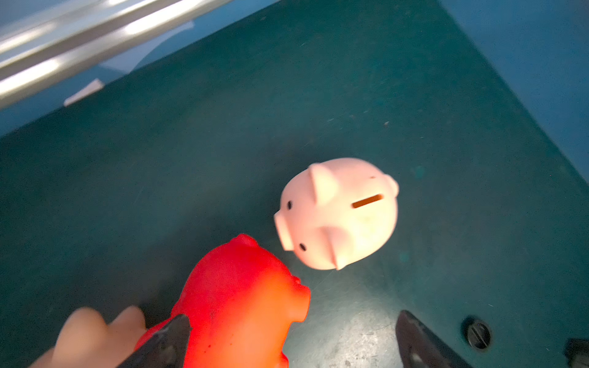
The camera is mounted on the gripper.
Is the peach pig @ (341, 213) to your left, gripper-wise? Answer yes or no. no
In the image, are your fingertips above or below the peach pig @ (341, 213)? below
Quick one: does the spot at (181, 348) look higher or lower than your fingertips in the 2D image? lower
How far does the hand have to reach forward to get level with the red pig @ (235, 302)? 31 mm
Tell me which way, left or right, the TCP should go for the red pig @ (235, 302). left
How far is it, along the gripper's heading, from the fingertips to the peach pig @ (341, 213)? 78 mm
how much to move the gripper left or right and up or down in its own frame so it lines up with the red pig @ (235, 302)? left 38 mm and down 39 mm
